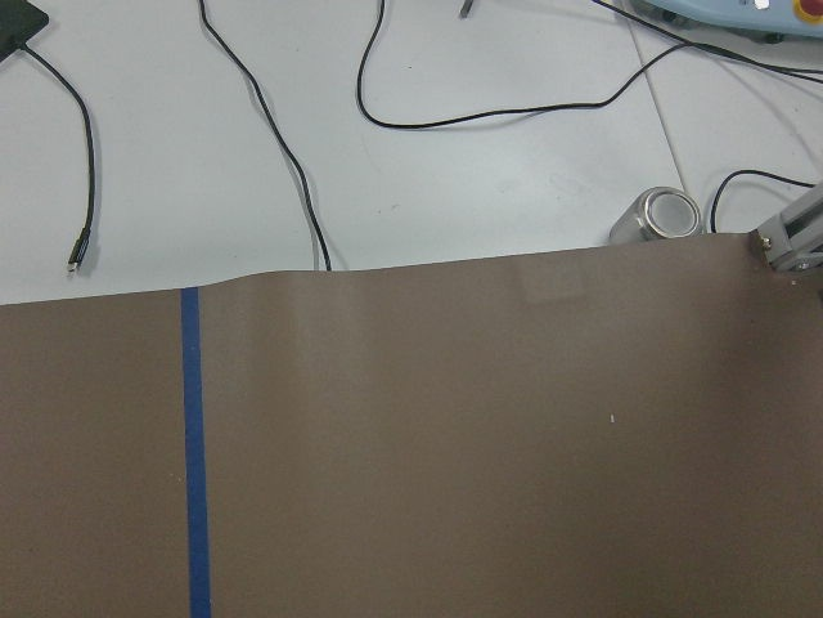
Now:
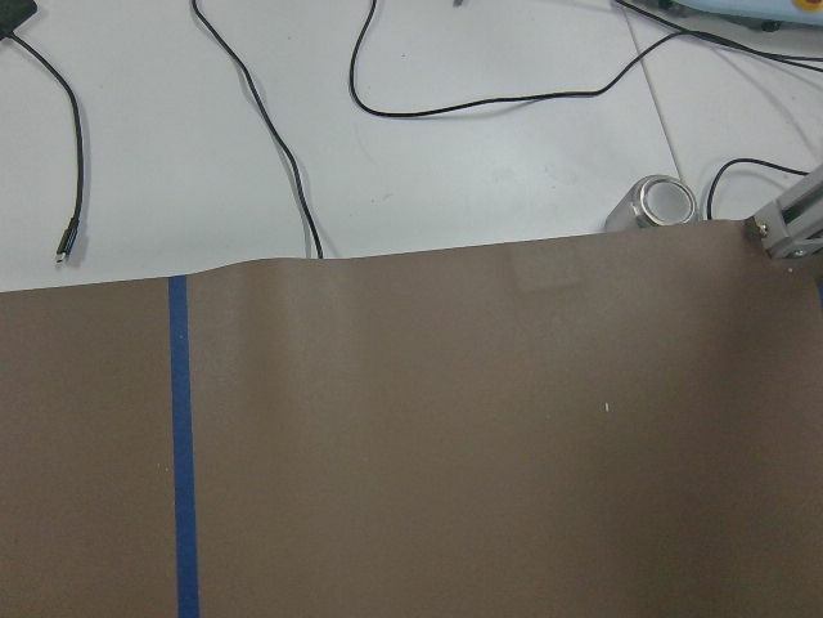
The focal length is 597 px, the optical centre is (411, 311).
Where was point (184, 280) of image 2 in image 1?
[196, 291]
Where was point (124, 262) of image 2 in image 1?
[134, 271]
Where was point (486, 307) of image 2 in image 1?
[493, 319]
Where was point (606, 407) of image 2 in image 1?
[611, 418]
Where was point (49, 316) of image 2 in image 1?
[63, 327]
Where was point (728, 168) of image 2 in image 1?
[731, 179]
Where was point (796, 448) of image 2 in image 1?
[799, 460]
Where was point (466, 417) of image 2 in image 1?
[473, 428]
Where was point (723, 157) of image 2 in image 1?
[726, 169]
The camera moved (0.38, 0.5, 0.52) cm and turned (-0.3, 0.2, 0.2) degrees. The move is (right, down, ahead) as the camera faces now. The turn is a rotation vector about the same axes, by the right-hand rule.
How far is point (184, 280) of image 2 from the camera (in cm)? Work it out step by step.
Match in image 1: (196, 291)
Lens distortion: small
Without the rotation = (196, 291) rotated by (0.3, -0.2, -0.2) degrees = (194, 289)
Parallax in x = 194 − 184 = 10 px
Pixels from centre = 194 − 411 = -217 px
Depth = (focal length × move right − pixels from centre × move ahead) ÷ parallax = (597 × 0.38 − (-217) × 0.52) ÷ 10 = (226.86 − (-112.84)) ÷ 10 = 339.7 ÷ 10 = 34.0 cm
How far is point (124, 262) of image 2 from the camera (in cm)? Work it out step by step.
Match in image 1: (134, 271)
Lens distortion: small
Without the rotation = (134, 271) rotated by (0.3, -0.2, -0.2) degrees = (131, 269)
Parallax in x = 131 − 124 = 7 px, too small to triangulate
Depth ≈ 45.7 cm
